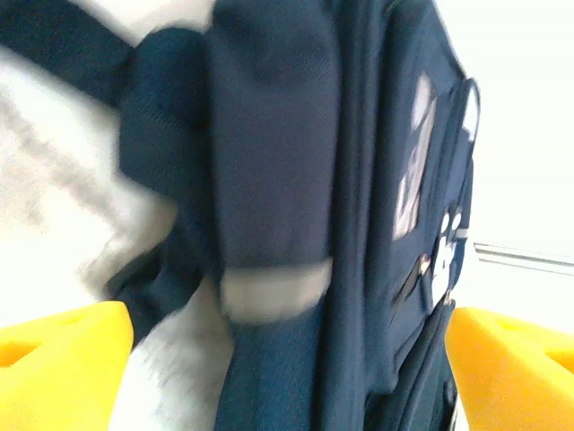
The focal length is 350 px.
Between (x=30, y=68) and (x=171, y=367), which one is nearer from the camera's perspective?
(x=30, y=68)

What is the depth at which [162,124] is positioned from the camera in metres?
0.109

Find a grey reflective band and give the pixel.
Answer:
(273, 292)

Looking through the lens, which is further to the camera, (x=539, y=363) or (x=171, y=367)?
(x=171, y=367)

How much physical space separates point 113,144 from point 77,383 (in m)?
0.081

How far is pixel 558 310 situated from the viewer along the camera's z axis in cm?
63.6

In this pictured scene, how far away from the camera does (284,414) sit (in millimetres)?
108

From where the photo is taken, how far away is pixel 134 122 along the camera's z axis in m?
0.109

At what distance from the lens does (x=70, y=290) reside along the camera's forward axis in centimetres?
11.7

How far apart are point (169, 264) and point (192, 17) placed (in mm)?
100

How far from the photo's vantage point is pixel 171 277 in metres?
0.134

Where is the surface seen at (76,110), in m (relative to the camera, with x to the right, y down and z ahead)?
(-0.068, -0.034, 0.113)

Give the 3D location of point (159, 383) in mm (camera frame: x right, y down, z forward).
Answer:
(-54, 73, 149)

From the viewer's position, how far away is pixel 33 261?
0.355ft

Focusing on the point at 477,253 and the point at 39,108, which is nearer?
the point at 39,108

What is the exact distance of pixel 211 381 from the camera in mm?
173

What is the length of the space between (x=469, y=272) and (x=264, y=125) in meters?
0.677
